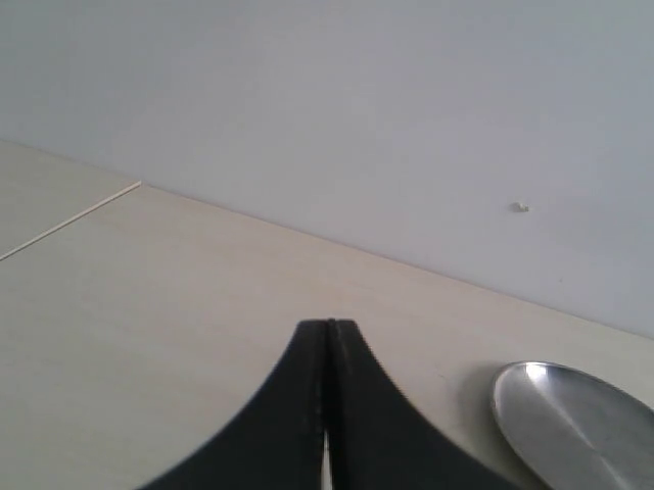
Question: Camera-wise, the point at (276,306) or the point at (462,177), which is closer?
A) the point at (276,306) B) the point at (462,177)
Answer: A

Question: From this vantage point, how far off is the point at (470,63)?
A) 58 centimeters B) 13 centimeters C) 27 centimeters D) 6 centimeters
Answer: A

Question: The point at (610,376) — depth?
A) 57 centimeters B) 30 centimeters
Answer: A

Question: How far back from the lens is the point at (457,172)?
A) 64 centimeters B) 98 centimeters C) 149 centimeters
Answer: A

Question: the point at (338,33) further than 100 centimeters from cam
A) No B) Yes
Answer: A

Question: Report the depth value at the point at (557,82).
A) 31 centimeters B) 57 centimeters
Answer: B

